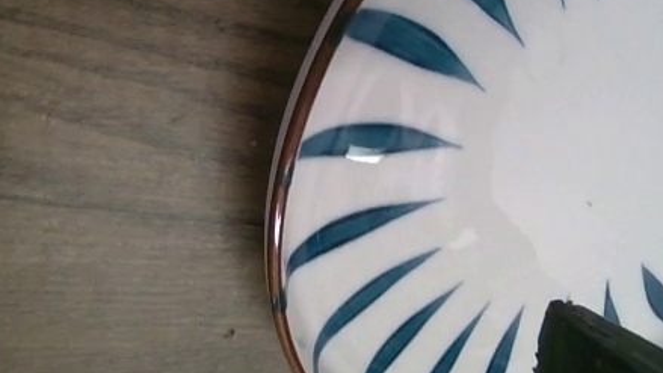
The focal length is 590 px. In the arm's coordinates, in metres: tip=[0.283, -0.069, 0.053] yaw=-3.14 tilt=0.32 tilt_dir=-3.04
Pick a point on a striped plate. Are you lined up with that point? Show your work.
Striped plate: at (506, 144)
Going straight down, the gripper lands at: (198, 204)
Gap right in the image ≈ 0.080 m
Gap up in the image ≈ 0.005 m
Image right, in the arm's axes = (cos(yaw), sin(yaw)) = (cos(-3.14), sin(-3.14)) = (-1.000, -0.002)
Image up, in the arm's axes = (-sin(yaw), cos(yaw)) = (0.002, -1.000)
Move = gap right × image right + gap up × image up = 0.080 × (-1.000, -0.002) + 0.005 × (0.002, -1.000) = (-0.080, -0.005) m
Goal = tip + move = (0.283, -0.069) + (-0.080, -0.005) = (0.203, -0.074) m
Distance to move = √((-0.080)² + (-0.005)²) = 0.080 m
Lined up (within 0.02 m)? 0.080 ≥ 0.02, so no
